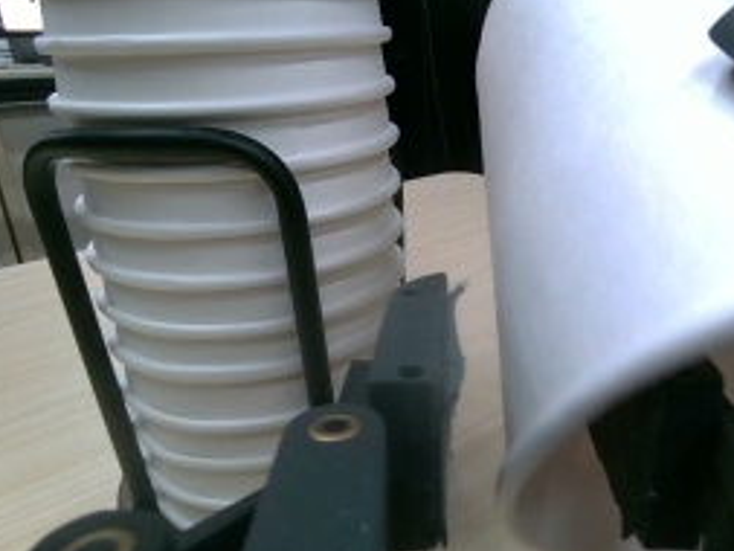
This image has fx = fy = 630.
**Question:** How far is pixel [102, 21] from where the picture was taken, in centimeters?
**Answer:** It's roughly 14.1 centimeters from the lens.

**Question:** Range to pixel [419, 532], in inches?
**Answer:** Somewhere near 3.1 inches.

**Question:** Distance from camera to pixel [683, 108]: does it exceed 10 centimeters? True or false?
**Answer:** False.

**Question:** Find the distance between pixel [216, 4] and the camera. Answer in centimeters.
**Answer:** Somewhere near 13.8 centimeters.

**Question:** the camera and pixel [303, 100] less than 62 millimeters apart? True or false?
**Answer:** False.

